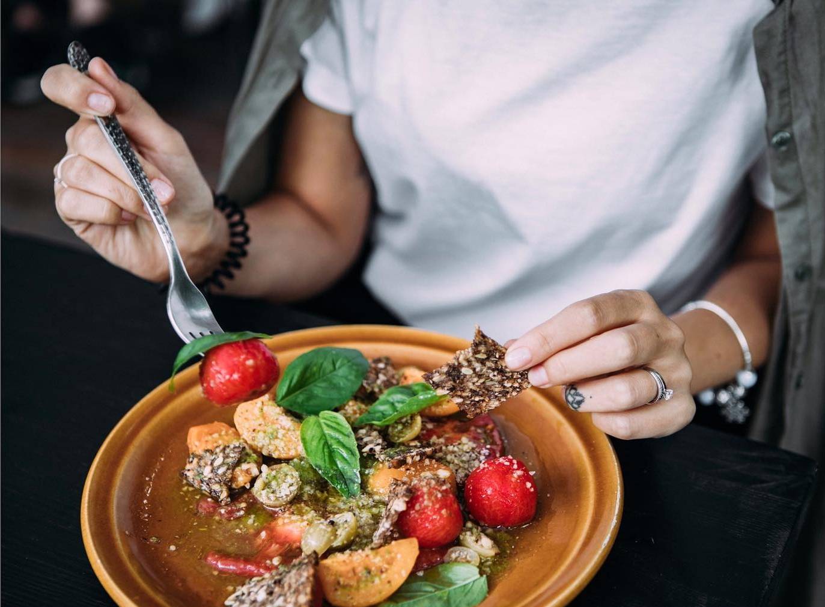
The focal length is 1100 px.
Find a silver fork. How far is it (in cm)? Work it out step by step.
Location: (180, 281)
Endpoints: (76, 41), (202, 336)
Apparent span = sqrt((202 - 76)**2 + (336 - 41)**2) = 321 px
True span ~ 15.7 cm
Distance from the camera = focal length * true span / apparent span = 1100 * 15.7 / 321 = 53.8 cm
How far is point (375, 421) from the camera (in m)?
0.482
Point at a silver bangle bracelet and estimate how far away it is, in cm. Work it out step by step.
Location: (743, 377)
Endpoints: (715, 305), (738, 423)
Apparent span = sqrt((738 - 715)**2 + (423 - 305)**2) = 120 px
True span ~ 7.2 cm
Distance from the camera = focal length * true span / apparent span = 1100 * 7.2 / 120 = 66.0 cm
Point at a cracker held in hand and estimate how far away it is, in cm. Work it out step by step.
Location: (477, 377)
Endpoints: (424, 380), (526, 372)
Apparent span = sqrt((526 - 424)**2 + (380 - 372)**2) = 102 px
True span ~ 4.5 cm
Distance from the camera = focal length * true span / apparent span = 1100 * 4.5 / 102 = 48.5 cm
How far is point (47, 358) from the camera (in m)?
0.559
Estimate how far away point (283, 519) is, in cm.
45.5
